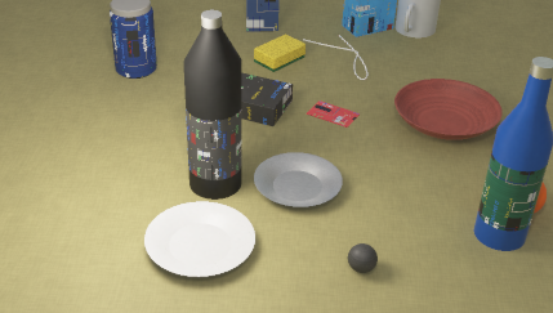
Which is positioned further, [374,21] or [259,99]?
[374,21]

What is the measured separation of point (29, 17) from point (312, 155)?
83.6cm

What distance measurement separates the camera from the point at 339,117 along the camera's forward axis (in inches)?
59.13

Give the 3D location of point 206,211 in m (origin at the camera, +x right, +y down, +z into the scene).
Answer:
(-0.110, 0.087, 1.256)

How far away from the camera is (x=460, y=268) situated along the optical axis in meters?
1.191

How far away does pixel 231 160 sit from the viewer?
126.6cm

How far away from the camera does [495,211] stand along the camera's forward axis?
1.191 metres

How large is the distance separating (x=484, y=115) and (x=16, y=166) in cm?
84.6

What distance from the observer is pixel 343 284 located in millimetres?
1157

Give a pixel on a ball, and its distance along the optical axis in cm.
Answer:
(362, 258), 114.9 cm

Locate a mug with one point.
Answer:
(418, 9)

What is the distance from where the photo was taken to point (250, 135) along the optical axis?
4.753 ft

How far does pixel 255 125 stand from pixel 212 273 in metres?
0.410

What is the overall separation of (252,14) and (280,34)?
2.99 inches

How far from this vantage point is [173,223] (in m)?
1.235

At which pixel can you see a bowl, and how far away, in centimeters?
[447,108], 152.9 centimeters

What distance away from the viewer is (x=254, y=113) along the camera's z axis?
1.473m

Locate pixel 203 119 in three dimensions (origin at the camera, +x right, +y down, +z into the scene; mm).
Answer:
(-112, -57, 1209)
